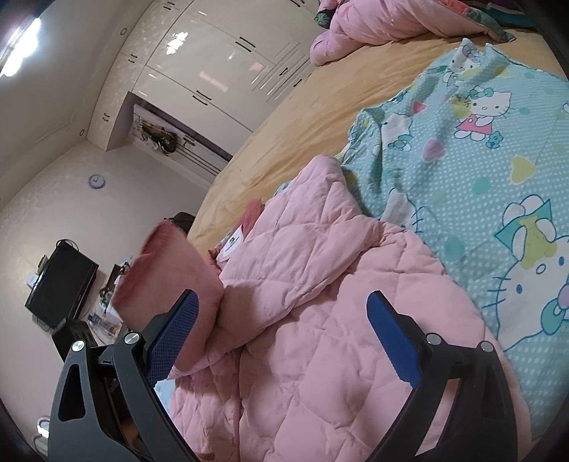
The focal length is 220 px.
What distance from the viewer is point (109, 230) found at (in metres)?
1.794

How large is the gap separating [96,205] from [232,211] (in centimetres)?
222.6

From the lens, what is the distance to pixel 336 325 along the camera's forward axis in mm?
177

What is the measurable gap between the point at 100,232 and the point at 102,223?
0.133m

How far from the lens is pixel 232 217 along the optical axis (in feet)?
2.280

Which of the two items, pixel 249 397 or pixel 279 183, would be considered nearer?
pixel 249 397

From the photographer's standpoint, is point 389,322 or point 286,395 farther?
point 286,395

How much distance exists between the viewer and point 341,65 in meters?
0.779

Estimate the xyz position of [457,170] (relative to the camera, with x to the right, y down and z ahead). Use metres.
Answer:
(0.180, -0.065, 0.166)

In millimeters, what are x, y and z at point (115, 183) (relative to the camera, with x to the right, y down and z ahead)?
(-2160, -643, 2146)

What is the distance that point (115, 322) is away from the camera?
48.47 inches

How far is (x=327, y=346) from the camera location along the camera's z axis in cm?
17.1

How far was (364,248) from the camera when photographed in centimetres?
19.6

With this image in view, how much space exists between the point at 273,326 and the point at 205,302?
0.322ft

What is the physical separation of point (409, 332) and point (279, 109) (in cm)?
143.5

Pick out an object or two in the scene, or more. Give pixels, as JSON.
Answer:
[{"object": "mint cartoon-cat print sheet", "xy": [480, 171]}]

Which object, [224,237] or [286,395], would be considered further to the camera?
[224,237]

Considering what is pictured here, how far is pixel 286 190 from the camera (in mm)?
326
